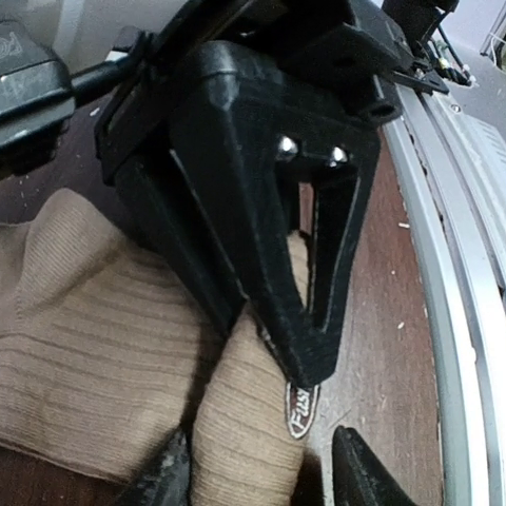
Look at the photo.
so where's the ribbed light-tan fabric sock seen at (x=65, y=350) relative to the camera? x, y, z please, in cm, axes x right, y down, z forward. (-6.3, 2.8, 10.1)
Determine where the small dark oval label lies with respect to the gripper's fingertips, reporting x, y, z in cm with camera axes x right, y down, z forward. (1.0, -1.5, -0.2)
